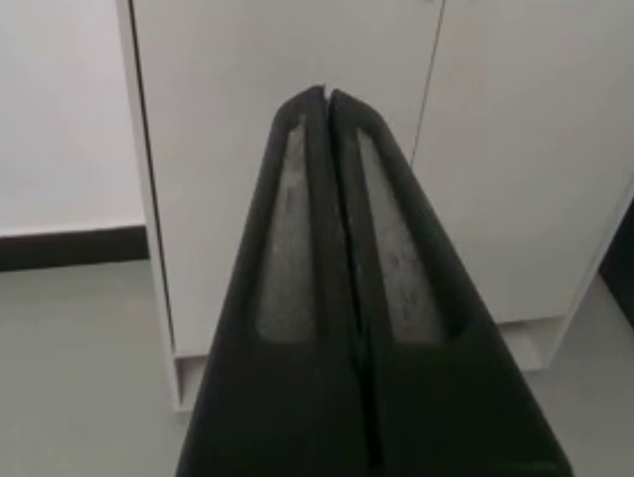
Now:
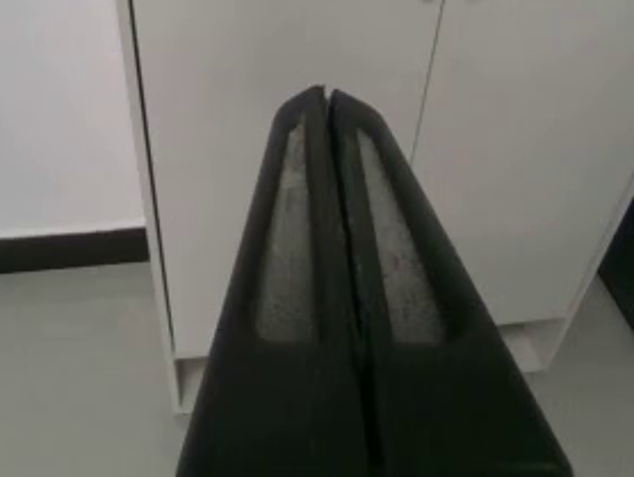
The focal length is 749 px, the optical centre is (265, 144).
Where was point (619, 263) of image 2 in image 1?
[619, 262]
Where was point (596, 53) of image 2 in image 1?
[597, 53]
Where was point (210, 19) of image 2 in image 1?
[211, 18]
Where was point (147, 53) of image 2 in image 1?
[147, 53]
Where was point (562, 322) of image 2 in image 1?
[562, 321]
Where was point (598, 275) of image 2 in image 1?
[599, 273]
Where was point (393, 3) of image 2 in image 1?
[394, 4]
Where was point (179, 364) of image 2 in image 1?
[178, 362]
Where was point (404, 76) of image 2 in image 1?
[405, 75]
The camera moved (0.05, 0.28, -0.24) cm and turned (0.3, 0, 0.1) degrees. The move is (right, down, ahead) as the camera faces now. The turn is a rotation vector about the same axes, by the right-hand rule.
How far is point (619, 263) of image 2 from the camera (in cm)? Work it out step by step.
Same point in image 1: (619, 262)
Lens distortion: small
Without the rotation = (619, 262) rotated by (-0.3, 0, -0.1) degrees = (620, 265)
Shift in y = 265 − 263 = 2 px, too small to triangulate
Depth by eye ≈ 121.8 cm
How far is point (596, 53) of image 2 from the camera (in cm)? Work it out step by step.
Same point in image 1: (597, 53)
Lens distortion: small
Without the rotation = (597, 53) rotated by (-0.3, 0, -0.1) degrees = (597, 56)
Shift in y = 56 − 53 = 3 px, too small to triangulate
Depth by eye ≈ 73.4 cm
